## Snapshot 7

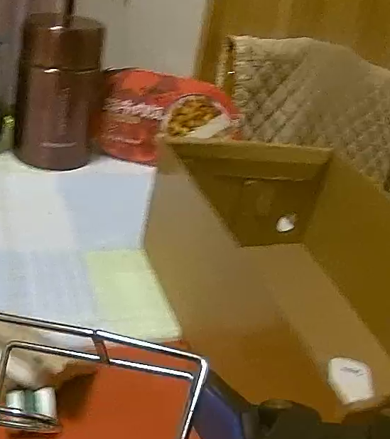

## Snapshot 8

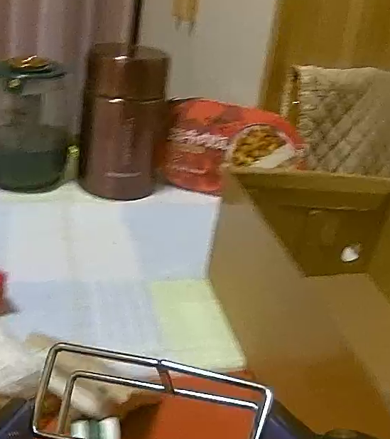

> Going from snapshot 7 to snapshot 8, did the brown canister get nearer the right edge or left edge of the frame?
right edge
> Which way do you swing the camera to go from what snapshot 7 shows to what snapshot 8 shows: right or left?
left
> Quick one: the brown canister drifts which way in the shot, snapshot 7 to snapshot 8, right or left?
right
